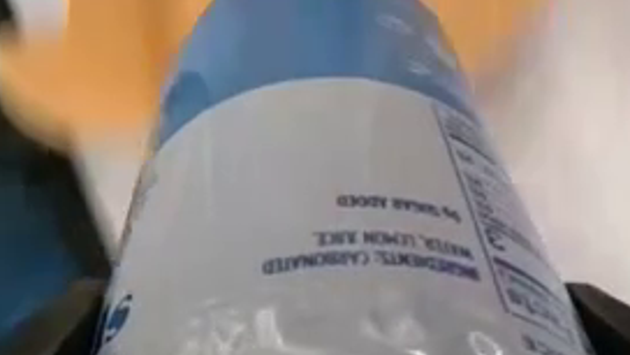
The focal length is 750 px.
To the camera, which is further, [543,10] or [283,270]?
[543,10]

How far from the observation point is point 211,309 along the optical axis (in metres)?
0.078

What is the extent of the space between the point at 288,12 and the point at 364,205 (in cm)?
4.6

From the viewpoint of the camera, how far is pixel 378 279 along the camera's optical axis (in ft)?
0.254

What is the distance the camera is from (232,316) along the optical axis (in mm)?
76

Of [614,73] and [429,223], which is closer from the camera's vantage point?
[429,223]

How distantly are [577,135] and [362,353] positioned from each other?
256 mm

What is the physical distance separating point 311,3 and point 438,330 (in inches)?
2.54

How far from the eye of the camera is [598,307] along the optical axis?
0.319 ft

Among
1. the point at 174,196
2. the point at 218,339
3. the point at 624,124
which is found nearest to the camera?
the point at 218,339

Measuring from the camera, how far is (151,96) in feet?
1.098

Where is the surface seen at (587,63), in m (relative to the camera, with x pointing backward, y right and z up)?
(-0.307, 0.109, 0.045)

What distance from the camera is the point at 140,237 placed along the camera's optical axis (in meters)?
0.095

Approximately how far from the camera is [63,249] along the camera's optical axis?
36.1cm

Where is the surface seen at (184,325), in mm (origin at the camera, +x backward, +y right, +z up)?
(-77, -14, -15)

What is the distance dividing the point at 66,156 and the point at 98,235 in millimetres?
44

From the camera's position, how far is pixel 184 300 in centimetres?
8.0
